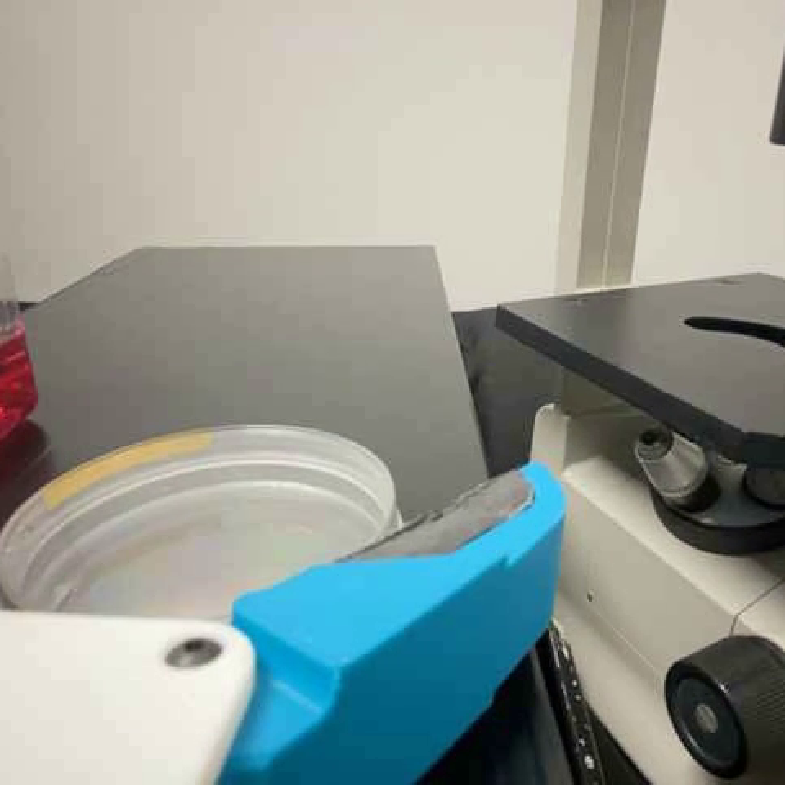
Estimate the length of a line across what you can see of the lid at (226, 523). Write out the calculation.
True size: about 9.3 cm
Edges: (7, 523), (398, 523)
Size in pixels = 398 - 7 = 391 px
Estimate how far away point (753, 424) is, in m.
0.22
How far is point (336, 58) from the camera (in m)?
0.95
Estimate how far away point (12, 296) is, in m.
0.26
